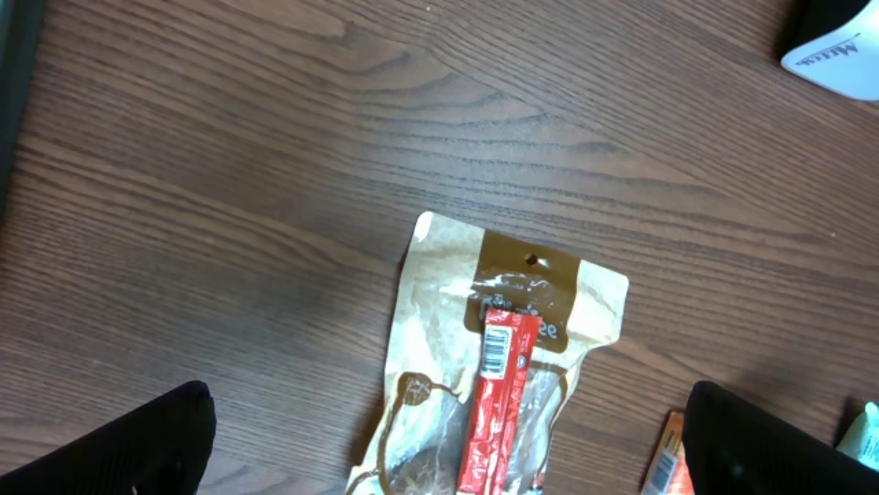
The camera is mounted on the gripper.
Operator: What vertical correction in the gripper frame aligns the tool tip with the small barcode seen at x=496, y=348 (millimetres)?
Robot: 97 mm down.
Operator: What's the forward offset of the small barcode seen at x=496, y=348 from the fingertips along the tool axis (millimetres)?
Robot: 141 mm.
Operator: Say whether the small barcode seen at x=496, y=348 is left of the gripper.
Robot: no
